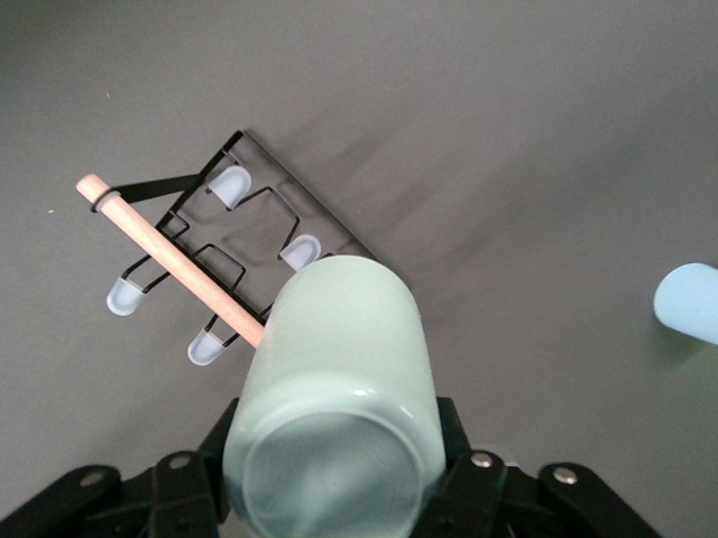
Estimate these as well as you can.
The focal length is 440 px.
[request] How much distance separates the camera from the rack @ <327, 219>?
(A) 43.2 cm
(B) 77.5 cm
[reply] A
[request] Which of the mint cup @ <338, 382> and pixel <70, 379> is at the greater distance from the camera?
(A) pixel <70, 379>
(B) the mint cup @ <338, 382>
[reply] A
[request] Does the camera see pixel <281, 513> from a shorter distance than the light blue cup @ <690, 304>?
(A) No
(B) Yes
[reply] B
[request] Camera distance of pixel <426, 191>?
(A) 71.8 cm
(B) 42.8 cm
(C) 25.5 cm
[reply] B
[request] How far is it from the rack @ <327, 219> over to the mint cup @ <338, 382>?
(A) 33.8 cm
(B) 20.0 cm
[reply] A
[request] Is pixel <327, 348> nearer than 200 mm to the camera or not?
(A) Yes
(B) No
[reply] A
